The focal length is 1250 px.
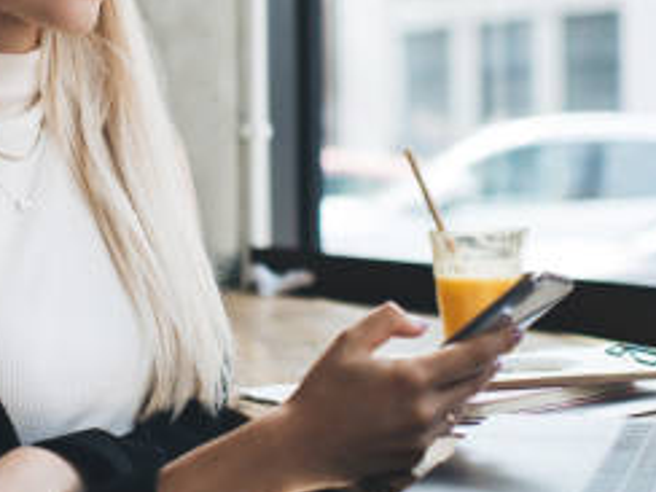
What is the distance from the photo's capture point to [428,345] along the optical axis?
174 cm

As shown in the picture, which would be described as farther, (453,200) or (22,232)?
(453,200)

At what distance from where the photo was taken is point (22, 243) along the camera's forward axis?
46.8 inches

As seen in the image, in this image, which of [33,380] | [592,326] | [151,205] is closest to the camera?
[33,380]

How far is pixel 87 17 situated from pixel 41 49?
10 centimetres

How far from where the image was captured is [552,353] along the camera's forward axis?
150cm

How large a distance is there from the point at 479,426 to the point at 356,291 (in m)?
1.28

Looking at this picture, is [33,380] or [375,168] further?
[375,168]

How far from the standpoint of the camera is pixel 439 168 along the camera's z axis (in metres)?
7.25

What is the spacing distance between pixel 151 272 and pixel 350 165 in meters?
8.79

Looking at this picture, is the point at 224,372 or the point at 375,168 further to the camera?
the point at 375,168

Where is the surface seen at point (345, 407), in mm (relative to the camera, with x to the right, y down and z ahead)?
(11, 113, 894)

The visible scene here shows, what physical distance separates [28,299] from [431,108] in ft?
71.0

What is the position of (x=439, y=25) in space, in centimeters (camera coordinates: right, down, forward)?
(195, -388, 2207)

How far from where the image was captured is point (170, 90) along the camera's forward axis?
2.42 m

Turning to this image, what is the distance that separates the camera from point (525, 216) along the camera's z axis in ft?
29.3

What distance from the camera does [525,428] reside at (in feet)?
3.73

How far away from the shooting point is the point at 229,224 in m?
2.52

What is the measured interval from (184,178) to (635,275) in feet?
2.81

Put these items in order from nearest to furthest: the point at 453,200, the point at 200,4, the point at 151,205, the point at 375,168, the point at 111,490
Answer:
the point at 111,490
the point at 151,205
the point at 200,4
the point at 453,200
the point at 375,168

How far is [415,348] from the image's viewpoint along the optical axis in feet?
5.55

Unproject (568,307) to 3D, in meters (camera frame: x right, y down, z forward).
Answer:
(0.37, 0.09, 2.01)

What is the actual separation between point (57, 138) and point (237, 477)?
529 millimetres
